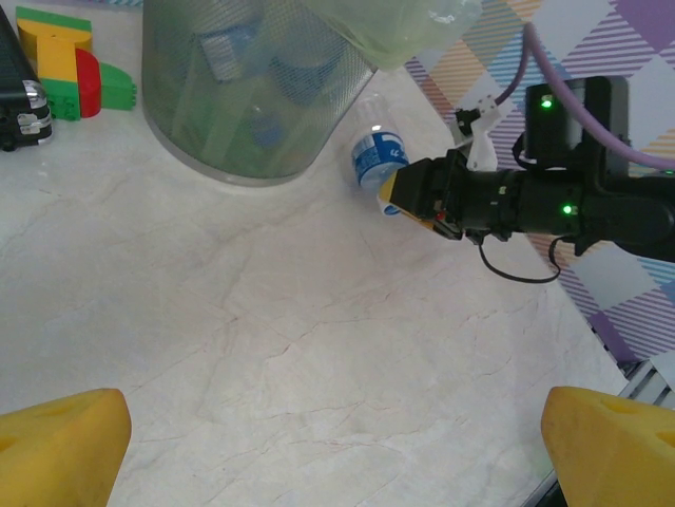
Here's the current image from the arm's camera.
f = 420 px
Starting from the current fingertip position, how should the arm move in the gripper frame to reach the black case located at (x=24, y=110) in inches? Answer in JSON. Count right and down and forward as positive. -> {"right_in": -9.8, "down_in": -1.3, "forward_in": 11.1}
Sideways, where's the blue label located at (x=378, y=148) compared to the fingertips in inches? Answer in JSON. Use signs: + is right. -> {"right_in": 2.1}
How far past the fingertips, in the pointing direction, is the blue label located at (x=378, y=148) in inches? Answer in JSON. -> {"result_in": 16.3}
